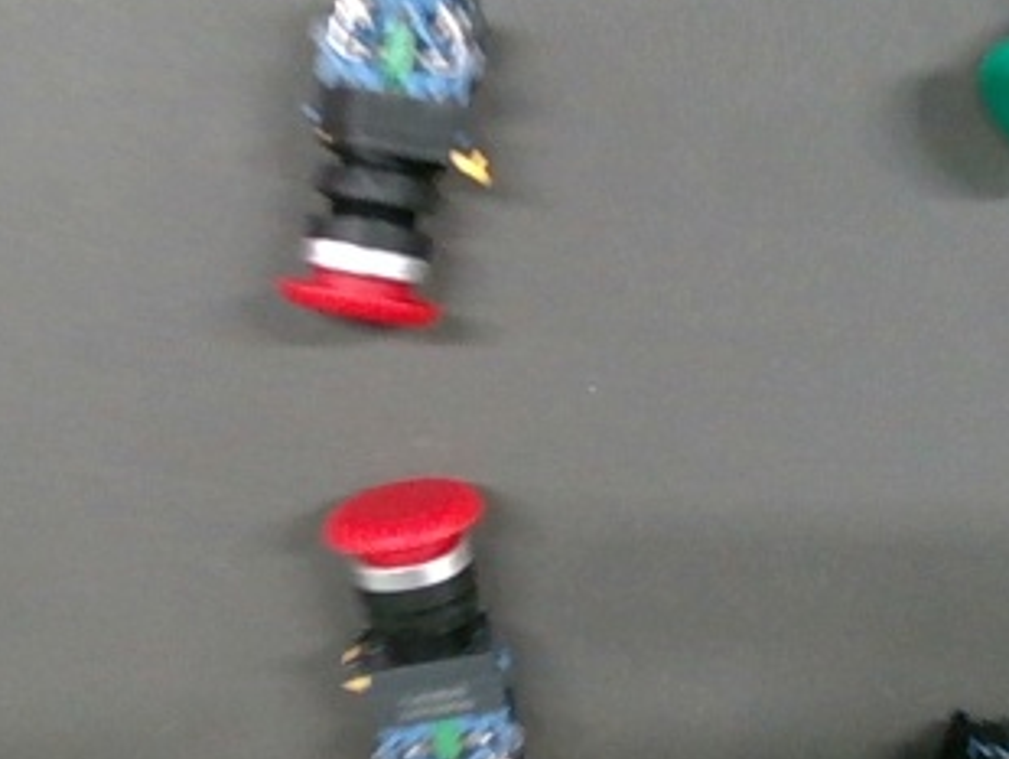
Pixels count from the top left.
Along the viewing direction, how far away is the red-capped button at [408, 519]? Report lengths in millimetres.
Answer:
300 millimetres, roughly.
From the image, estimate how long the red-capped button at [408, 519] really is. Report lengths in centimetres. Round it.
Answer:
That's around 4 centimetres.
